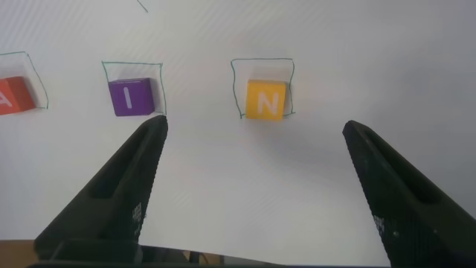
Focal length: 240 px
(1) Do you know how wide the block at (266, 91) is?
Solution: 3.0 cm.
